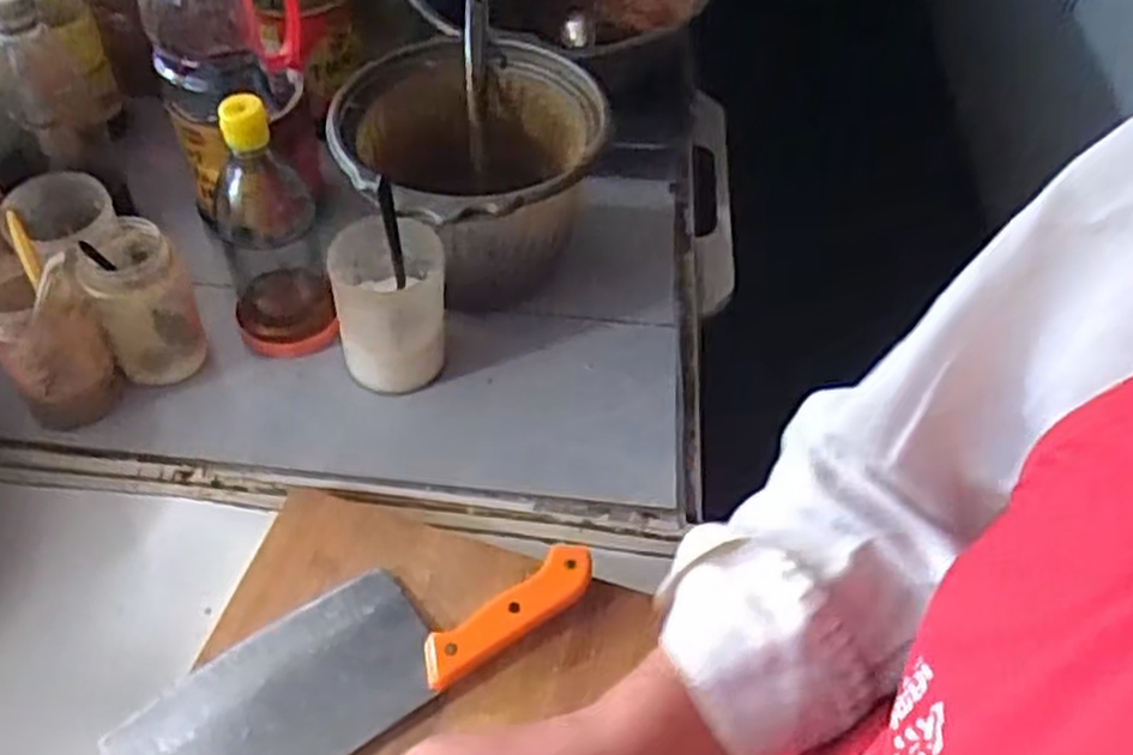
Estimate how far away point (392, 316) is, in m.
0.644
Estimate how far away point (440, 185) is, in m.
0.647
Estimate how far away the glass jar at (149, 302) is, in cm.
68.1
